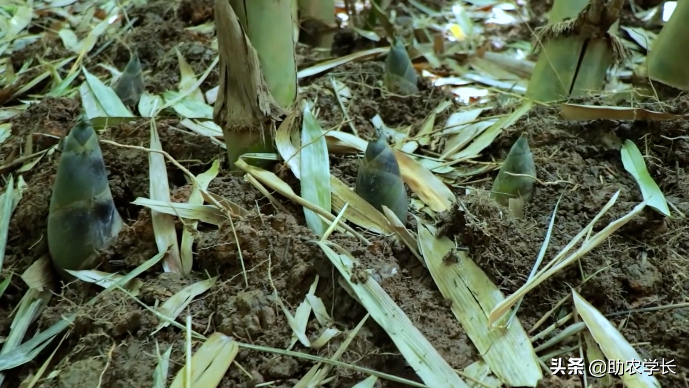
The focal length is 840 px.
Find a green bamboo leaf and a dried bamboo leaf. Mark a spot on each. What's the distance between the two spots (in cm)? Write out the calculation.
Green bamboo leaf: pixel (315, 170), depth ≈ 99.7 cm
Dried bamboo leaf: pixel (476, 310), depth ≈ 87.3 cm
Difference in the image plane ≈ 22.7 cm
Depth difference = 99.7 - 87.3 = 12.4 cm
Straight-line distance = sqrt(difference in the image plane^2 + depth difference^2) = sqrt(22.7^2 + 12.4^2) = 25.9 cm
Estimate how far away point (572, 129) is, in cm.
108.4
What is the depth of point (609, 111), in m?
1.067
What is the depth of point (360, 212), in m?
0.951
